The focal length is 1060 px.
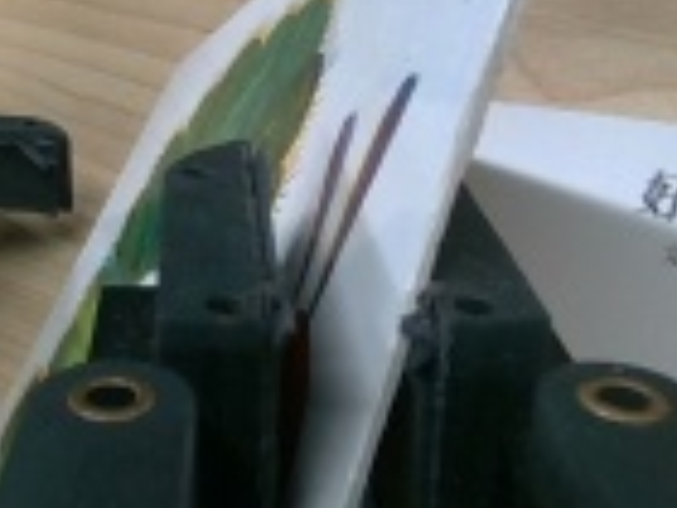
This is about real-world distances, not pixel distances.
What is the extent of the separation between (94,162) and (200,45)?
4.7 cm

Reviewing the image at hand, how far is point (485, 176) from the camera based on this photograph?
0.207 m

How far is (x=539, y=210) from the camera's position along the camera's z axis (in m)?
0.198

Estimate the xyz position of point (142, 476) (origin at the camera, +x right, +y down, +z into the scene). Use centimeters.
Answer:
(-1.2, 1.3, 6.2)

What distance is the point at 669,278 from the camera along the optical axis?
18.0 cm

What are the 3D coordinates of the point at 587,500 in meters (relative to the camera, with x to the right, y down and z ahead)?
(0.014, 0.015, 0.066)

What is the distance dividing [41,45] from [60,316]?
106mm

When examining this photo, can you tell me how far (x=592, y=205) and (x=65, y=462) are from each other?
0.475ft

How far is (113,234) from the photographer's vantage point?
0.246 metres

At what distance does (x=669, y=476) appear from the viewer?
67 millimetres

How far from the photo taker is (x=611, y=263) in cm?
18.6

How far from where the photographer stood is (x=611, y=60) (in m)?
0.204

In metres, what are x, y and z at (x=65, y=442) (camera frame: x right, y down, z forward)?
(-0.017, 0.012, 0.065)

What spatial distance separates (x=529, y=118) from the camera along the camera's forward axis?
0.678 ft

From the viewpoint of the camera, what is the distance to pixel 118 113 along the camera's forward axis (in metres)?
0.282
